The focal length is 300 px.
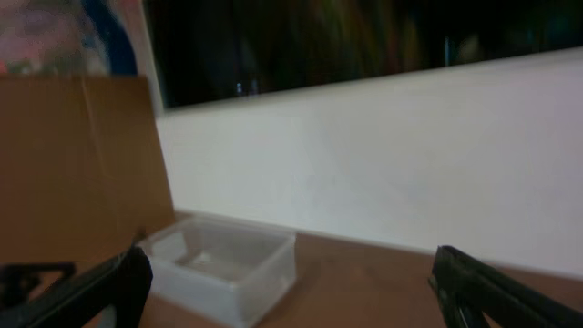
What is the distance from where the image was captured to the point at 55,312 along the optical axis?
5.7 centimetres

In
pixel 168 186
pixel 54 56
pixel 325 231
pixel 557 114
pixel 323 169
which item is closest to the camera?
pixel 557 114

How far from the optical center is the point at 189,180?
1060 millimetres

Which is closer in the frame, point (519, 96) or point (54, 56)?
point (519, 96)

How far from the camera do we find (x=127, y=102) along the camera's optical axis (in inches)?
39.14

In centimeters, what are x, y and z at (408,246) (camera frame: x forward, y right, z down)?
(65.5, 26.6, 18.6)

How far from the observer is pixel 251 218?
92.2 cm

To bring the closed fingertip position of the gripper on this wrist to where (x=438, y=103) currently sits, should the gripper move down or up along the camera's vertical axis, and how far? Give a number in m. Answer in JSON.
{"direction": "up", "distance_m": 0.146}

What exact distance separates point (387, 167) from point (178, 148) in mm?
734

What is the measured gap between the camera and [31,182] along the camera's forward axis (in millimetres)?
800

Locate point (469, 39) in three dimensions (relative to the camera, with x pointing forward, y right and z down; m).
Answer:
(0.626, 0.387, -0.263)

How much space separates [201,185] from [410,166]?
0.695m

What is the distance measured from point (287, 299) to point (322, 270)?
4.22 inches

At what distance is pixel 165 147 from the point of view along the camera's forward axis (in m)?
1.089

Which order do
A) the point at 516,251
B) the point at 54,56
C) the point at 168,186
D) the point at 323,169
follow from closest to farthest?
1. the point at 516,251
2. the point at 323,169
3. the point at 54,56
4. the point at 168,186

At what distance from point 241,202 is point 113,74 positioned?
623mm

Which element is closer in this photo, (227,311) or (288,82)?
(227,311)

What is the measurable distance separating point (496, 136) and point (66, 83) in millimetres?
1081

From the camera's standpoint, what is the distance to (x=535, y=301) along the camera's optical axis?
0.064m

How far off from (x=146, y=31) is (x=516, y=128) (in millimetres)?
1078

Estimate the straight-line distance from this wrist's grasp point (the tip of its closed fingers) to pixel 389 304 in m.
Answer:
0.478

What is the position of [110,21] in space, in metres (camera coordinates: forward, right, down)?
(0.992, -0.604, -0.479)

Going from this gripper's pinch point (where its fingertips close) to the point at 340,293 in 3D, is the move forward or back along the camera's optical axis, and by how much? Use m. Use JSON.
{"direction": "forward", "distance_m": 0.442}

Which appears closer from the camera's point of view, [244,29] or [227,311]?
[227,311]

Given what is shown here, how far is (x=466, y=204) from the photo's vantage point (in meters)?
0.566

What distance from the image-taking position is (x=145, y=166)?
105.2 centimetres

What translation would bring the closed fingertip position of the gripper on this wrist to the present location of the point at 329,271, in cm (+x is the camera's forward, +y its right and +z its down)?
(51.2, 8.4, 19.0)
